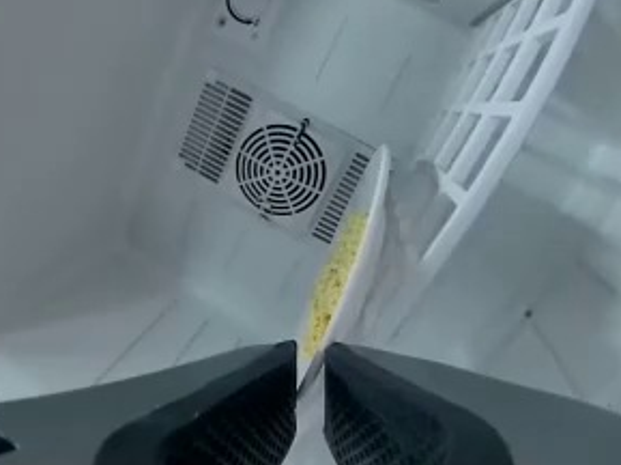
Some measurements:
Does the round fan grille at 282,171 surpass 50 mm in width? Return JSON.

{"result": true}

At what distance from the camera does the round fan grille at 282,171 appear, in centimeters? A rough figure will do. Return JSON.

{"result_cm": 28}

